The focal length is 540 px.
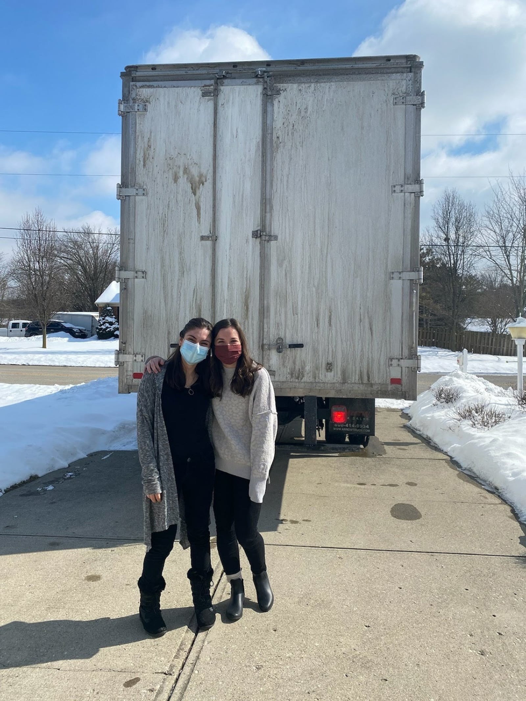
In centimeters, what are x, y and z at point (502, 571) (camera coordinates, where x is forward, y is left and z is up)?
(371, -163, -150)

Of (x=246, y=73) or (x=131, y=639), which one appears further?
(x=246, y=73)

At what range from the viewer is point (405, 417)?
10.8m

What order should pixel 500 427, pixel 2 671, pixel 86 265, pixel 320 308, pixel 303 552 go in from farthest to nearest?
pixel 86 265, pixel 500 427, pixel 320 308, pixel 303 552, pixel 2 671

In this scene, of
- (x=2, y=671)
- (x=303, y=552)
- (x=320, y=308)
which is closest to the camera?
(x=2, y=671)

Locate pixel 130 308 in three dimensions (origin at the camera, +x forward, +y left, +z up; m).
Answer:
(5.11, 1.24, 0.40)

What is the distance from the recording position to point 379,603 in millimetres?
3266

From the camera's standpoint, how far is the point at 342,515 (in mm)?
4895

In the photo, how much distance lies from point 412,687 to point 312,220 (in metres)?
3.66

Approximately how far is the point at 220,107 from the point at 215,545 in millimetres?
3855

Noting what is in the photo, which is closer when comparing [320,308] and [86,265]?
[320,308]

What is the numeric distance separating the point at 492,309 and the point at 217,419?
1296 inches

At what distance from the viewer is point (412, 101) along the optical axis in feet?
15.9

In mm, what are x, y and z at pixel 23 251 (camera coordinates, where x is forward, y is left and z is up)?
(32188, 14182, 5832)

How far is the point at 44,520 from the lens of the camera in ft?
15.4

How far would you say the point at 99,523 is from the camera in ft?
15.2

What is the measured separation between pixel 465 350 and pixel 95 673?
45.2 feet

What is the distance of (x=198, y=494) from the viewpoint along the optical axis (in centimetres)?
302

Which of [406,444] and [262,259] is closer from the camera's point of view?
[262,259]

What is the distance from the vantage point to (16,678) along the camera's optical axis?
101 inches

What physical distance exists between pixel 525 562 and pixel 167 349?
338cm

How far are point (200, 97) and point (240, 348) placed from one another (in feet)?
10.2

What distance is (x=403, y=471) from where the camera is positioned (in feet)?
21.4
